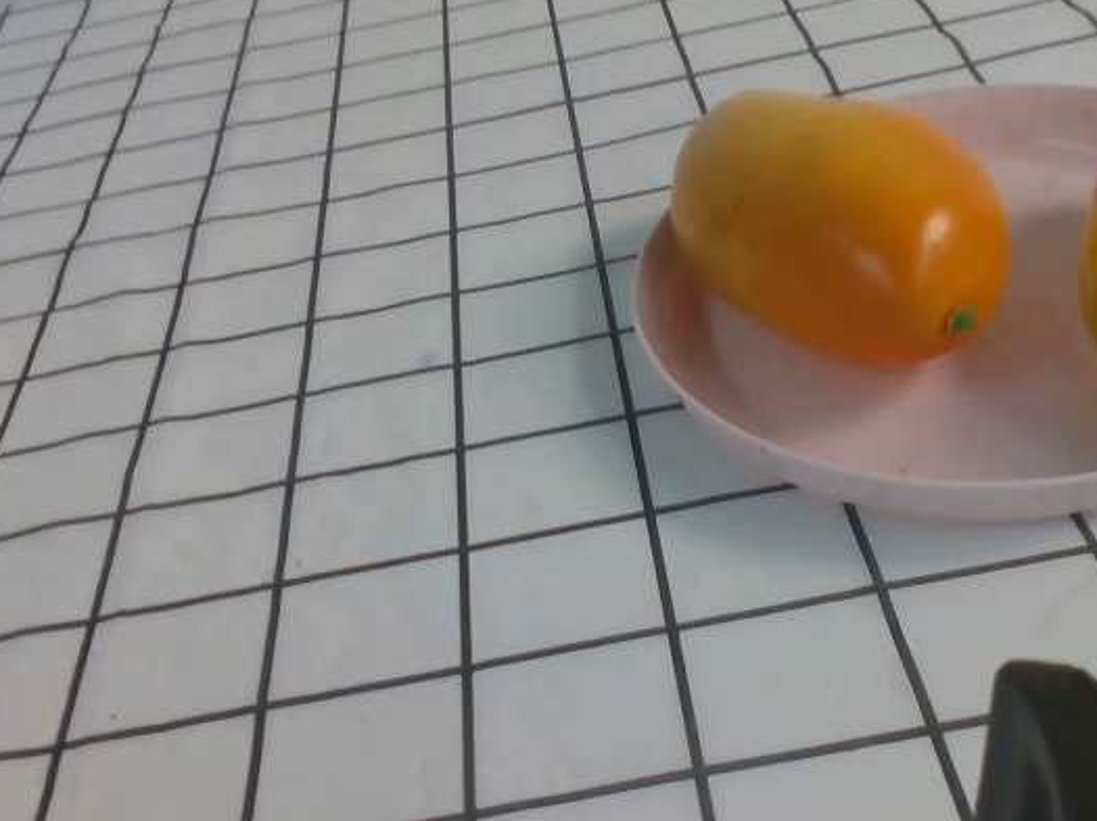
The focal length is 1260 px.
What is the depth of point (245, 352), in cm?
39.4
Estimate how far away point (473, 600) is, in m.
0.298
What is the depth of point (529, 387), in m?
0.354
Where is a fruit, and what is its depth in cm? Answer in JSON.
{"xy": [834, 216], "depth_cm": 29.7}
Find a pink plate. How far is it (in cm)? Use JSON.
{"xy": [1016, 429], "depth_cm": 30.5}
